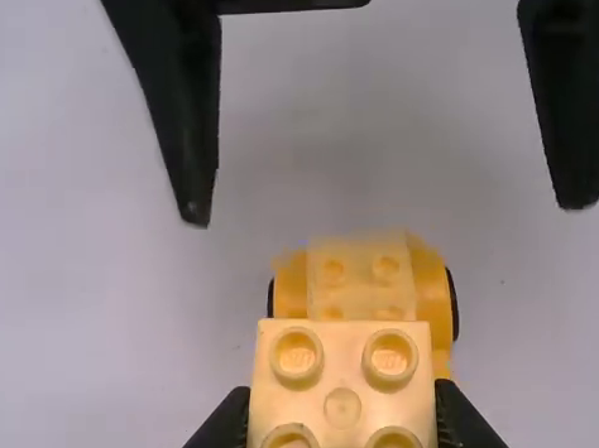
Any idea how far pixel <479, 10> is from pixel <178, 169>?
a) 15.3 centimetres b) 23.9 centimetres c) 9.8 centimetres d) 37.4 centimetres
b) 23.9 centimetres
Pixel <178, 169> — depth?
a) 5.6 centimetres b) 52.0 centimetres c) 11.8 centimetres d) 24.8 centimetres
c) 11.8 centimetres
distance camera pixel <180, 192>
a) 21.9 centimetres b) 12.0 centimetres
b) 12.0 centimetres
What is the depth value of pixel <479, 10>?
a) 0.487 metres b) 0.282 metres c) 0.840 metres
b) 0.282 metres
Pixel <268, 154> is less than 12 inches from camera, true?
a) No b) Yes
b) Yes
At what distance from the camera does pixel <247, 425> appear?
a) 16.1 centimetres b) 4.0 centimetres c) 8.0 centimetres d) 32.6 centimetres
c) 8.0 centimetres
